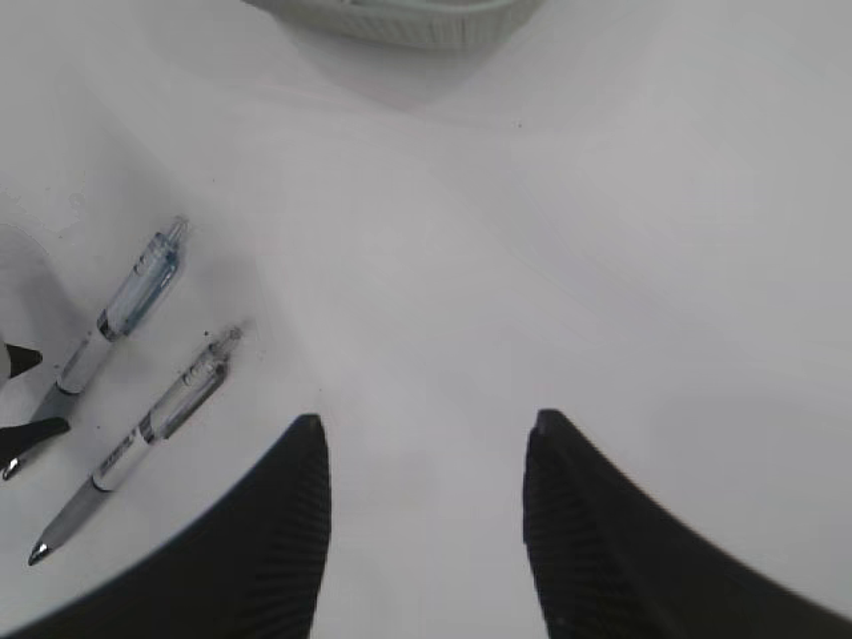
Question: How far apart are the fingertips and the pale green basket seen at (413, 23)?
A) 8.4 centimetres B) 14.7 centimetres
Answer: B

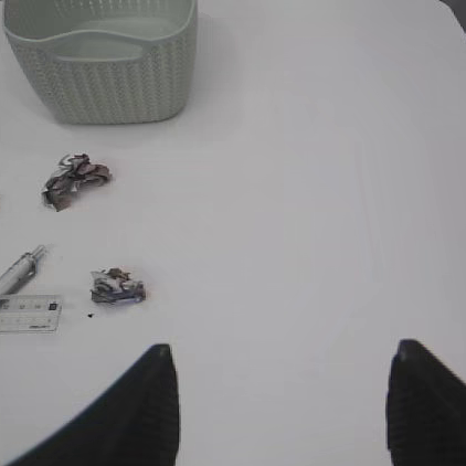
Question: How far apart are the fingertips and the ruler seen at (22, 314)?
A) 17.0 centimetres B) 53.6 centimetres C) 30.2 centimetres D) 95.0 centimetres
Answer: C

